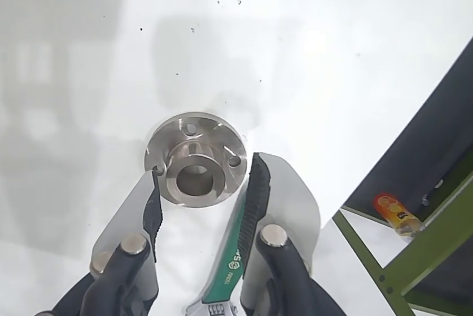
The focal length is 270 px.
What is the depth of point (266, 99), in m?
0.135
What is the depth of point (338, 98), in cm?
13.4
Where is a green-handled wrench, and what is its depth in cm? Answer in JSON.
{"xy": [213, 307], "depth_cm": 20.8}
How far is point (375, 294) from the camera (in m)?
1.208
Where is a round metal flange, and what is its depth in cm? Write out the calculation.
Pixel: (197, 154)
Edges: (169, 118), (222, 199)
Apparent size = √((222 - 169)² + (199 - 118)²) = 97 px
Actual size ≈ 4.9 cm
Depth = focal length × actual size / apparent size = 270 × 4.9 / 97 = 13.6 cm
